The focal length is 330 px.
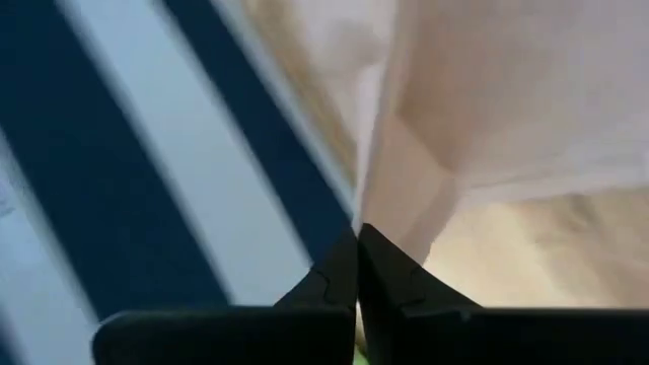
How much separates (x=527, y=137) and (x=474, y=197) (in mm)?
56

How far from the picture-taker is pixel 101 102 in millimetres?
202

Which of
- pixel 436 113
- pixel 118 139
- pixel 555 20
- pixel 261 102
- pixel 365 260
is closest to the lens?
pixel 365 260

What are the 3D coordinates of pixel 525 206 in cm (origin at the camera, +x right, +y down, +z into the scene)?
(12.9, 1.3, 21.1)

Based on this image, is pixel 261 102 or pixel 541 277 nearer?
pixel 541 277

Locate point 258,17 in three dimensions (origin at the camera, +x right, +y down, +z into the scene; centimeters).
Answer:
(-7.0, -17.2, 33.2)

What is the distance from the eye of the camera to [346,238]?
9.4 centimetres

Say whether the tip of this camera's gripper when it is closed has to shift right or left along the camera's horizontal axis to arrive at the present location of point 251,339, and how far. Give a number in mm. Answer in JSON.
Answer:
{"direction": "left", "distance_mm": 18}

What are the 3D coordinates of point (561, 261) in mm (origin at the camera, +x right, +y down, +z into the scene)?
(149, 47, 206)

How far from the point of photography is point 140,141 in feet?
0.676

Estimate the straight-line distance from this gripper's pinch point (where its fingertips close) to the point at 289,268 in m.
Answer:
0.139

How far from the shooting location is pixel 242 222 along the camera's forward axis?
226mm

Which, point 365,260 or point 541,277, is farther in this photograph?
point 541,277

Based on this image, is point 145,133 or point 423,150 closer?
point 145,133

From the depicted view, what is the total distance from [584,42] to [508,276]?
156mm

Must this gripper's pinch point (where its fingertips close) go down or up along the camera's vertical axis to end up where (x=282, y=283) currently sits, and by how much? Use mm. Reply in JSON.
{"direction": "down", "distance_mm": 49}

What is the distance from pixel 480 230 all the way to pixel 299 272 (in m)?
0.136

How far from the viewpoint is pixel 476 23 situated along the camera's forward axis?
0.636 feet

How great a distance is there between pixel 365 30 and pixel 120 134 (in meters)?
0.186

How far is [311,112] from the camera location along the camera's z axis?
12.74 inches

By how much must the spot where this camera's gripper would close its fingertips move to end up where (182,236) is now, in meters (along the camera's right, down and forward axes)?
(-0.099, 0.012, 0.091)

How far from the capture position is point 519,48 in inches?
7.19

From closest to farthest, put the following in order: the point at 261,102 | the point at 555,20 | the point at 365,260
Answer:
the point at 365,260, the point at 555,20, the point at 261,102

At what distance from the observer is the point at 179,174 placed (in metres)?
0.212

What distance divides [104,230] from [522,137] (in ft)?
0.819

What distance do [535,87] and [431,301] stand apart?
177 millimetres

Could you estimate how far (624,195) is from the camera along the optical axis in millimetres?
171
